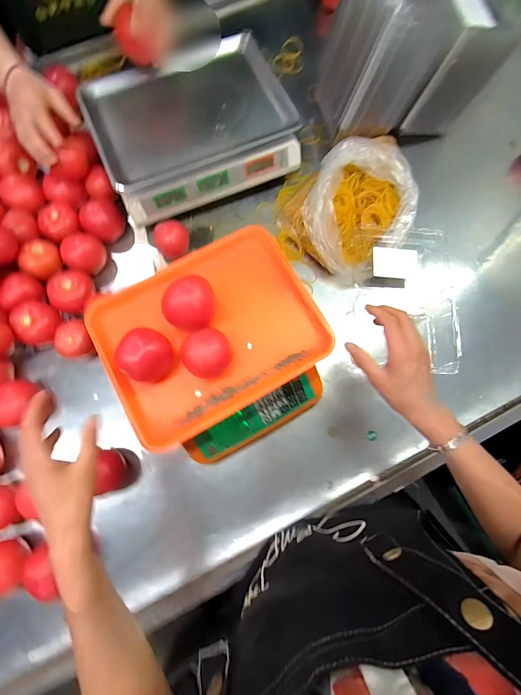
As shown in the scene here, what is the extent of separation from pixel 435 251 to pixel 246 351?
42.0cm

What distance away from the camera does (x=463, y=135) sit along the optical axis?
2.411ft

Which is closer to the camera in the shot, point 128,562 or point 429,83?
point 128,562

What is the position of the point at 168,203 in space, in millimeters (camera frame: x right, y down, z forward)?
(-166, -260, 581)

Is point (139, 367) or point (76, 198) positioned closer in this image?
point (139, 367)

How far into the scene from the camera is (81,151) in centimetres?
55.8

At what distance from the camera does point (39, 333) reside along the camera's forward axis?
52.5 cm

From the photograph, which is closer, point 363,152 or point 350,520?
point 350,520

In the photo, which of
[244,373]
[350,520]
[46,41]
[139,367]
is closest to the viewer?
[350,520]

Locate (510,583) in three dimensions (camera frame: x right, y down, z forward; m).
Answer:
(0.165, 0.156, 0.213)

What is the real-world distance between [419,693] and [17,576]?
51.7cm

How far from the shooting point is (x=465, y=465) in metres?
0.365

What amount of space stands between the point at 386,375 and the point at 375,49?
1.655 feet

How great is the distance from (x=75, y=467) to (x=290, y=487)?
334 millimetres

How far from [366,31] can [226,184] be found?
311mm

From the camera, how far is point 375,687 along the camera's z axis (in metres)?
0.188

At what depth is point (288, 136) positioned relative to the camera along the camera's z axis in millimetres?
580

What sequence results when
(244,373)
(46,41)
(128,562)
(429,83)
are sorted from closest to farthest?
(244,373), (128,562), (429,83), (46,41)

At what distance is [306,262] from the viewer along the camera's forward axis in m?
0.621

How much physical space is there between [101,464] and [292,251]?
1.581ft

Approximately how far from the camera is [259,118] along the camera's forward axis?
0.567 metres

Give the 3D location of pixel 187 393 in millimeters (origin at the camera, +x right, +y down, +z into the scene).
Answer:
(-101, 63, 444)

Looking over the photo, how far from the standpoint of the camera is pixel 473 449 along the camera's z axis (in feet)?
1.207
